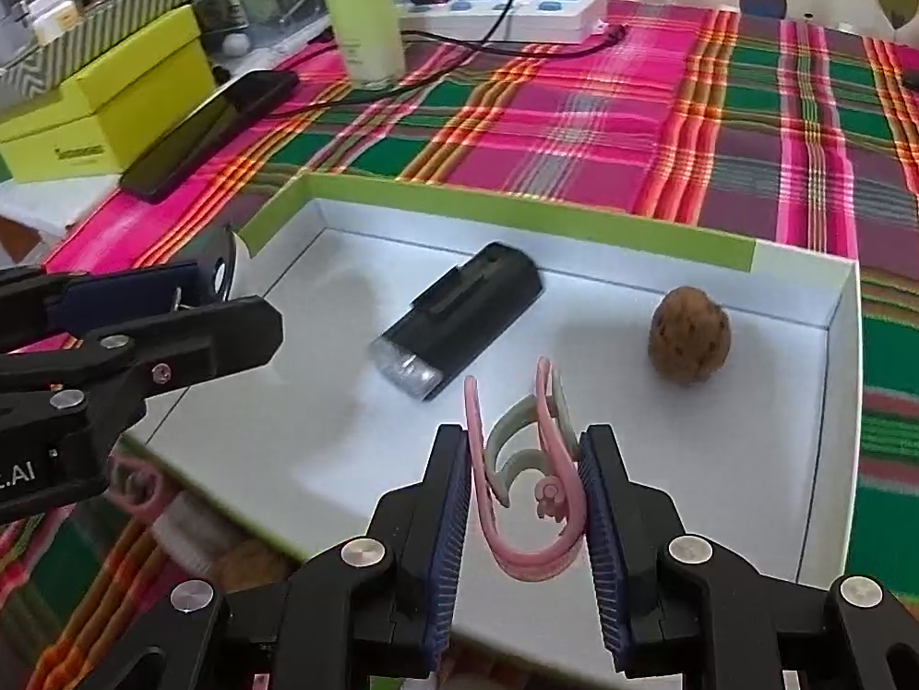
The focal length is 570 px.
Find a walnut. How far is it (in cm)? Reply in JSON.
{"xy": [689, 339], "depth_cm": 17.4}
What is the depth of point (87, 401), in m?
0.078
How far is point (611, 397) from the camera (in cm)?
18.6
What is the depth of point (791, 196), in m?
0.250
